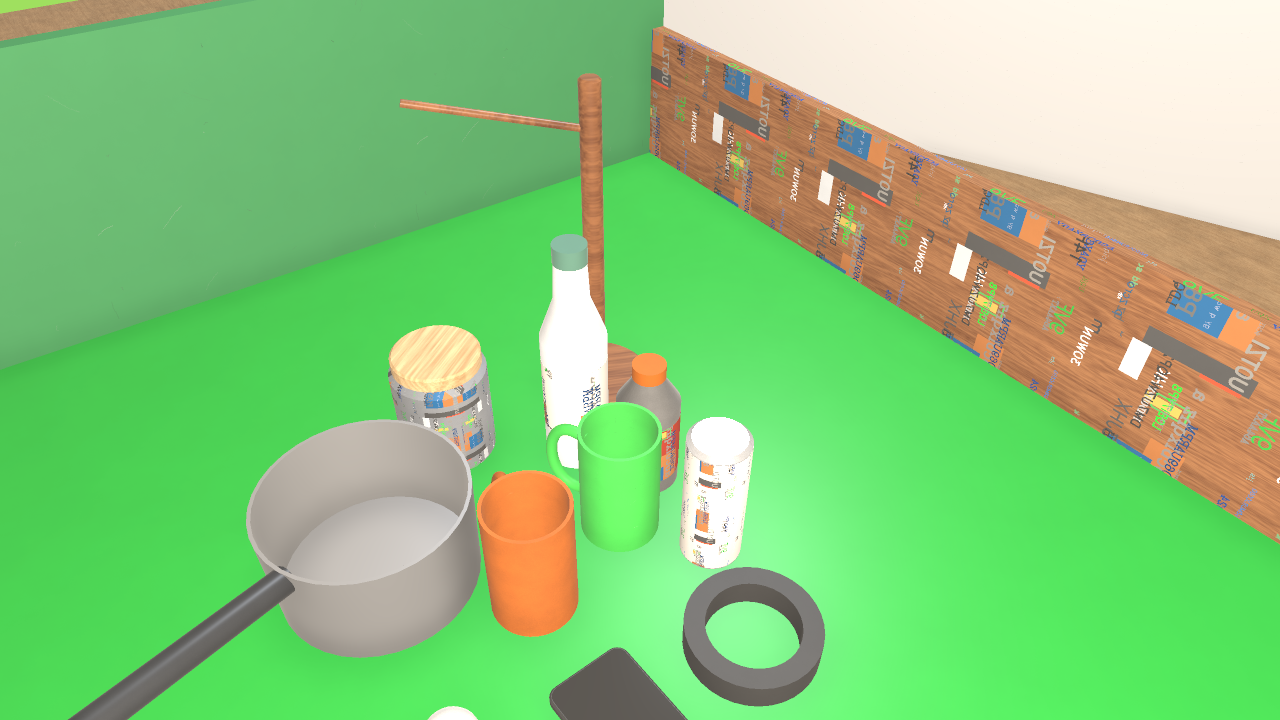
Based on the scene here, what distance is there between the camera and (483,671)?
689mm

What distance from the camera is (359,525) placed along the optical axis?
792 millimetres

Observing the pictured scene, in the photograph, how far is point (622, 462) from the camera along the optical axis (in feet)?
2.322

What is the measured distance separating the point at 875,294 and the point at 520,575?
60.5 centimetres

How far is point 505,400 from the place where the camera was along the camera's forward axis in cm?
92.6

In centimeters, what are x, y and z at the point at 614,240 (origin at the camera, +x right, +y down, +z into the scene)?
(-3.3, -15.5, 116.5)

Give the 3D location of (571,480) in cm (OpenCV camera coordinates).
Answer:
(-6.1, 10.7, 80.0)

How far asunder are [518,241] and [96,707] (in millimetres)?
740

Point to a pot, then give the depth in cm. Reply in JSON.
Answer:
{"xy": [341, 533], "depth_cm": 78.5}

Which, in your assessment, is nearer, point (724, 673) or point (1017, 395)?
point (724, 673)

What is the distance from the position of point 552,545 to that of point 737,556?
192mm

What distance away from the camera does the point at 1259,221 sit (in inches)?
103.96

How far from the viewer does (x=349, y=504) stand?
80.7cm

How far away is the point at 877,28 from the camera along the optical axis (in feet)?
9.569

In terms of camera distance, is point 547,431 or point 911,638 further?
point 547,431

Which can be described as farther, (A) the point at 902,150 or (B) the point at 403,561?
(A) the point at 902,150

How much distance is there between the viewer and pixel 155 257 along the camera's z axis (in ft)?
3.251

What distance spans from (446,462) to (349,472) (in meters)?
0.092
